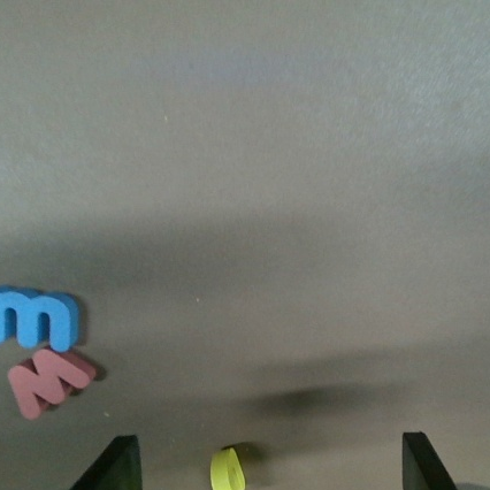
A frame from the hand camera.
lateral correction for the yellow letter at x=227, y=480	left
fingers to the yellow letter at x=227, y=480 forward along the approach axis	2.3 centimeters
